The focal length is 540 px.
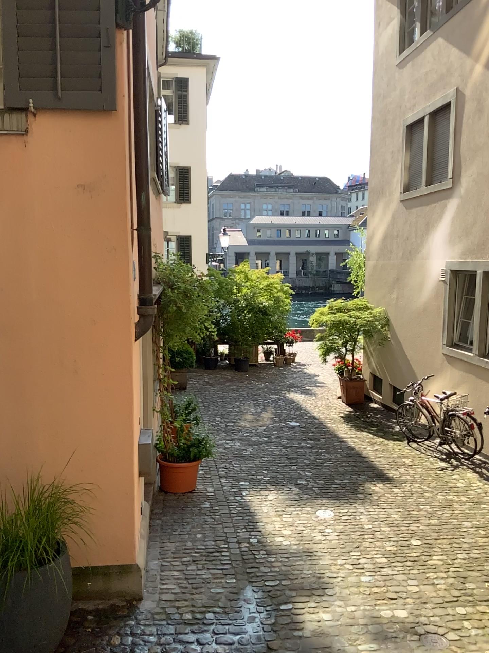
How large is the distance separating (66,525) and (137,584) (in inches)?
28.0

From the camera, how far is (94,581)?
13.2ft

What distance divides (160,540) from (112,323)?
223 centimetres

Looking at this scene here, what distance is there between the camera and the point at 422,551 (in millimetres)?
4812

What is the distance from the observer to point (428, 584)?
170 inches

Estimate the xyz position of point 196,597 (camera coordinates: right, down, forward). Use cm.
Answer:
(-38, 206, 410)

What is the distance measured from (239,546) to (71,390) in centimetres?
216

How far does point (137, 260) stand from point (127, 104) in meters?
1.07

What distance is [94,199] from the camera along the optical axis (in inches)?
147

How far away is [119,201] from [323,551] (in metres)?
3.42

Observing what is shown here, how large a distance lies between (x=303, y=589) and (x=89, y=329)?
8.53 feet

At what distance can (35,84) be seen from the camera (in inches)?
142

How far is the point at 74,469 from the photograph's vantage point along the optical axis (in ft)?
12.9

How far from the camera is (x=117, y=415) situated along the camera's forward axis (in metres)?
3.94

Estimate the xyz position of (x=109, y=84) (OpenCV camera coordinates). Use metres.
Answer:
(-0.91, -1.61, 3.62)

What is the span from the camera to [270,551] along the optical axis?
4.78m

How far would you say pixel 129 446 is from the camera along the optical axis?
4.04m

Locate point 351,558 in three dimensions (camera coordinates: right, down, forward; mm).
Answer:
(914, 2017, 4664)
